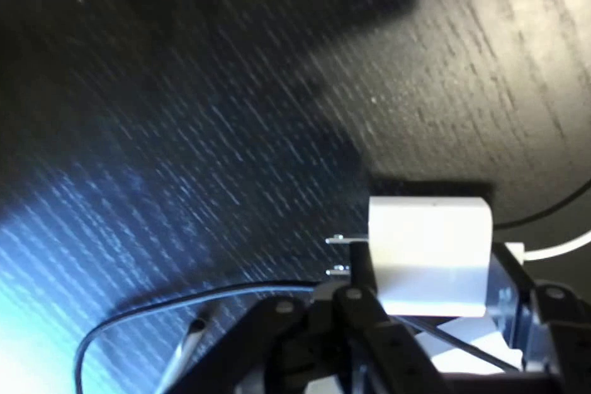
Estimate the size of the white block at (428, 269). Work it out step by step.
Physical size ≈ 4.2 cm
Opposite edges: (428, 316), (430, 197)
Size in pixels = √((430 - 428)² + (316 - 197)²) = 119 px
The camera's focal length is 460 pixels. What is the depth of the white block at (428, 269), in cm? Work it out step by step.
Distance = focal length × physical size / size in pixels = 460 × 4.2 / 119 = 16.2 cm
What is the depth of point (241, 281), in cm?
20.5
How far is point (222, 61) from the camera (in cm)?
16.7
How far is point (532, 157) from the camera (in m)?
0.18
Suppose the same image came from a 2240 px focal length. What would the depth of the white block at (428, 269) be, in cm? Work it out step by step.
Distance = focal length × physical size / size in pixels = 2240 × 4.2 / 119 = 79.1 cm
